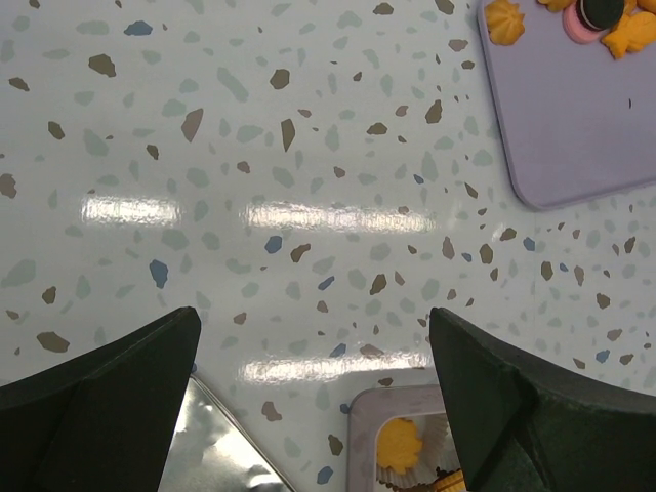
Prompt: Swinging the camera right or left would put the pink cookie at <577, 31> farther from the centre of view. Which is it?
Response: left

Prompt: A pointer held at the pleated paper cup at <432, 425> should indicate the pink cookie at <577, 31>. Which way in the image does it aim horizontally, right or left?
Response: right

